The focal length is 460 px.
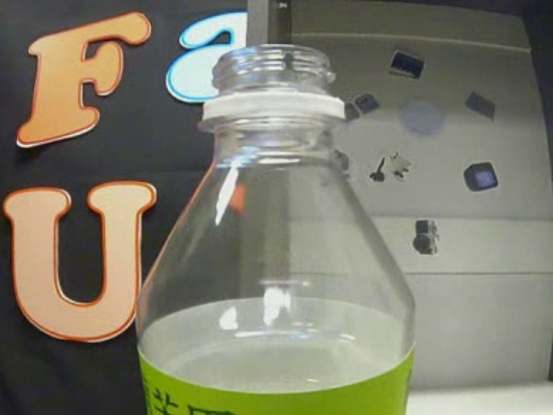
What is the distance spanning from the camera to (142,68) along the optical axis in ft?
2.73

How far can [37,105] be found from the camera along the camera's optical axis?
32.50 inches

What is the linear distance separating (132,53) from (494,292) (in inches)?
31.80

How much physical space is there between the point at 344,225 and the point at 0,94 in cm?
101.4

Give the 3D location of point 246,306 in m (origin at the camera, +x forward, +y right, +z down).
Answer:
(0.083, -0.006, 0.021)

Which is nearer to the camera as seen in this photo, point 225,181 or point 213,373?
point 213,373

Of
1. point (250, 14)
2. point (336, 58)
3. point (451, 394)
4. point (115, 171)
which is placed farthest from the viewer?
point (115, 171)

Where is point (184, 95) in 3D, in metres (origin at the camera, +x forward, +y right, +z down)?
(0.811, -0.169, -0.239)

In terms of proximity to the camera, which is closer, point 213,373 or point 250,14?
point 213,373

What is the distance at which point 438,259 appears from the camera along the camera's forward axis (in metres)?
0.53

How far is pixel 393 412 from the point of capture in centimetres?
8.7

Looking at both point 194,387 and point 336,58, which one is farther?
point 336,58

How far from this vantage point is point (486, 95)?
0.59 meters

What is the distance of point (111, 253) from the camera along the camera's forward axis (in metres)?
0.73

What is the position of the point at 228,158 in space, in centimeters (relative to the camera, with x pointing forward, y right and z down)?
(10.0, -1.1, -1.2)

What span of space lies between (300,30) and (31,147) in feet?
1.85

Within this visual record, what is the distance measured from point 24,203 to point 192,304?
0.81m

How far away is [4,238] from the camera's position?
762 millimetres

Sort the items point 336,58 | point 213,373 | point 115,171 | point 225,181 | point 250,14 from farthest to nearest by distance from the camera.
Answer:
point 115,171, point 336,58, point 250,14, point 225,181, point 213,373

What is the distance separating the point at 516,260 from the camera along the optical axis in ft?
1.71

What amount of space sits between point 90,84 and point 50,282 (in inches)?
17.47

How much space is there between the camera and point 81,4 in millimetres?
901

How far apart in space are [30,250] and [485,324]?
75.4cm
